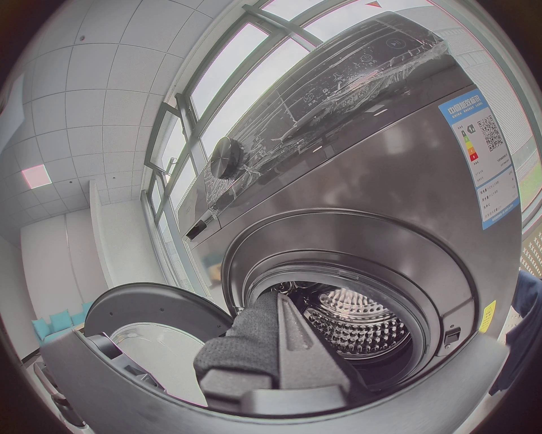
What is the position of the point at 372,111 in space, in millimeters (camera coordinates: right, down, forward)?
(83, -87, 89)

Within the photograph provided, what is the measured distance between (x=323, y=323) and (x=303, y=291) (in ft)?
0.488

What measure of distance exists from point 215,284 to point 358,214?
346 mm

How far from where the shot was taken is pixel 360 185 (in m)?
0.114

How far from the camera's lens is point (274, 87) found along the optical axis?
0.139 m

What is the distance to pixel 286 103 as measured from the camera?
0.131 m

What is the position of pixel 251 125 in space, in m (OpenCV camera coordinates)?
(-0.026, -0.116, 0.166)

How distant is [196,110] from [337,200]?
2196mm

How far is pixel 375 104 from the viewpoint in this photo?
0.086 metres

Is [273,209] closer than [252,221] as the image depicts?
Yes

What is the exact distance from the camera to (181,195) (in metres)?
2.103

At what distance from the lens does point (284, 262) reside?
0.194 meters

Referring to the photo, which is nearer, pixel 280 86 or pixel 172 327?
pixel 280 86

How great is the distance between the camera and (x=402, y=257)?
106 millimetres

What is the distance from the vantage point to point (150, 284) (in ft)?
0.807

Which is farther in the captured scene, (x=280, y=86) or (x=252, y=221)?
(x=252, y=221)

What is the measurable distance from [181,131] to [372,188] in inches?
93.99
